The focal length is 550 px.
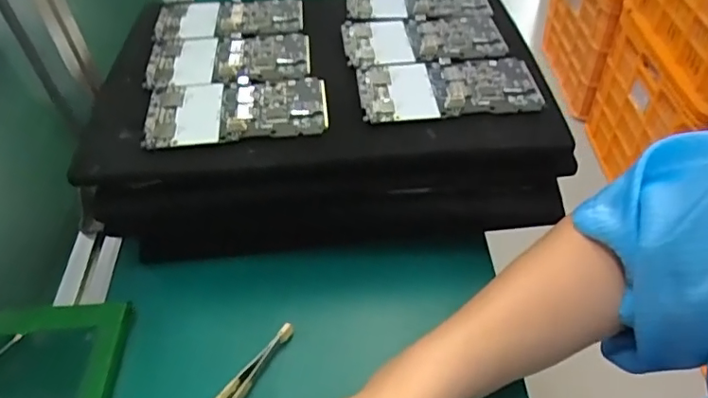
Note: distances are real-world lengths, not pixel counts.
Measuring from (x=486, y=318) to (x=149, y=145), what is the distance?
0.803ft

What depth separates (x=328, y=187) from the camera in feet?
1.247

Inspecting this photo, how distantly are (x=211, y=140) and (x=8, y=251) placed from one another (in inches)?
16.70

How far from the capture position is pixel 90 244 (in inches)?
17.64

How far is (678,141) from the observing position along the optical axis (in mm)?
334

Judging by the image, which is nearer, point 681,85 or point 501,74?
point 501,74

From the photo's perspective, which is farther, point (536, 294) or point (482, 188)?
point (482, 188)

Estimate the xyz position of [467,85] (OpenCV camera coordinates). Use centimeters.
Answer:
(8.4, -8.4, 40.6)

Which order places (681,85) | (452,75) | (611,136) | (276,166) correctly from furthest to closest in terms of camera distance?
(611,136) > (681,85) > (452,75) > (276,166)

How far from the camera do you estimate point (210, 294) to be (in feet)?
1.434

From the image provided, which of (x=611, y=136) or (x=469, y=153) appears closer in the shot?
(x=469, y=153)

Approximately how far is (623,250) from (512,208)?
0.090 meters

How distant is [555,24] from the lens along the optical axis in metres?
1.928

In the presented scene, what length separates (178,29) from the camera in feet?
1.512

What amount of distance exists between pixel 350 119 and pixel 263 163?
0.232 ft

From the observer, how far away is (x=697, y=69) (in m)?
1.062

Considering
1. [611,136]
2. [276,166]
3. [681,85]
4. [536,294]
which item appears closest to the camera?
[536,294]

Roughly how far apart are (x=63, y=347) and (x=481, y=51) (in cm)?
37.8

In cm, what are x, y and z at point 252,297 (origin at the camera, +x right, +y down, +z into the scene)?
(-8.3, 8.0, 44.3)

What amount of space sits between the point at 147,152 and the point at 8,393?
0.587ft

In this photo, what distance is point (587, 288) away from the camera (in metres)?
0.328

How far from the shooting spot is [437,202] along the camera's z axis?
39.5 centimetres

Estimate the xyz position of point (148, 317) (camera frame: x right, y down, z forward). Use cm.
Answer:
(-16.1, 9.3, 42.6)
